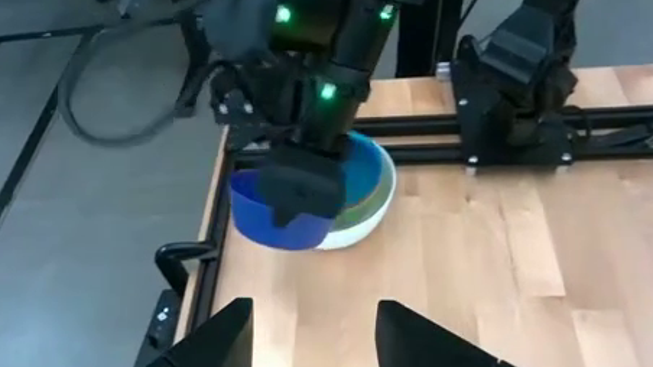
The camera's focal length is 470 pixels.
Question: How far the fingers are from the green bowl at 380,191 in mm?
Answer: 427 millimeters

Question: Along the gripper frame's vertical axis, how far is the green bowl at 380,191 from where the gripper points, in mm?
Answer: 73 millimeters down

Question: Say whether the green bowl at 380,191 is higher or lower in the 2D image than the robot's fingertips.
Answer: higher

